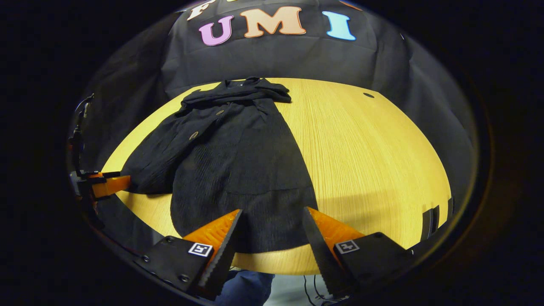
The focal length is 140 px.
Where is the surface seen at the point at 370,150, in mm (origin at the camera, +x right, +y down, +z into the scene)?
(189, -34, 212)

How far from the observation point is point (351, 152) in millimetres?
211

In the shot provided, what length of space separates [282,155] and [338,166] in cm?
8.8

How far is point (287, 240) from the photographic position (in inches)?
5.09

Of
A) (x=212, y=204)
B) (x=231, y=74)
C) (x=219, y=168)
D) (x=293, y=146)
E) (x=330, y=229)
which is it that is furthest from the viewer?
(x=231, y=74)

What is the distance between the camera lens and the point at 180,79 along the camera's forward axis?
70.5 centimetres

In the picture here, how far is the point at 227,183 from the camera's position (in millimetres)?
179

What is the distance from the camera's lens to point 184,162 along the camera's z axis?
0.641ft

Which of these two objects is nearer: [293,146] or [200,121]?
[293,146]

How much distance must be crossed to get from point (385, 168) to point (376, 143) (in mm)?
78

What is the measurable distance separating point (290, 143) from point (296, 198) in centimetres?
10.7

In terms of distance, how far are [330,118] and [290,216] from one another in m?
0.26

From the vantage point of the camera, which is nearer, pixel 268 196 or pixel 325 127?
pixel 268 196

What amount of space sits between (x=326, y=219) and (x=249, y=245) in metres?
0.09

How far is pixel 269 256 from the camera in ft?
0.39

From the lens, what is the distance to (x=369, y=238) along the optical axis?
2.58 inches

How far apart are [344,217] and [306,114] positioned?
0.26 meters

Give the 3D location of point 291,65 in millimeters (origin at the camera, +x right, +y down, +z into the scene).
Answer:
(121, -642, 586)

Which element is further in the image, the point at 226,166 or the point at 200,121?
the point at 200,121

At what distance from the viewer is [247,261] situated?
4.52 inches

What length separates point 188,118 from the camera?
29.0 centimetres

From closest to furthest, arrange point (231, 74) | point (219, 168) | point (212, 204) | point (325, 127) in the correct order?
1. point (212, 204)
2. point (219, 168)
3. point (325, 127)
4. point (231, 74)

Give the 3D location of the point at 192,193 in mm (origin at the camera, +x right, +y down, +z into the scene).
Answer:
(-102, 41, 163)
